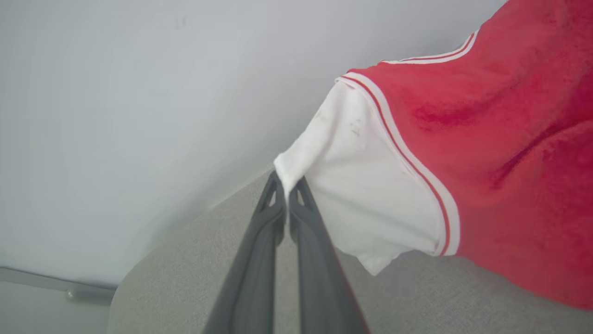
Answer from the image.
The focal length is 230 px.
Of the two, point (127, 113) and point (465, 281), the one nearest the camera is point (465, 281).
Point (139, 73) has a depth from the camera of 40.1 cm.
Of point (314, 93) and point (195, 52), the camera is closer to point (195, 52).
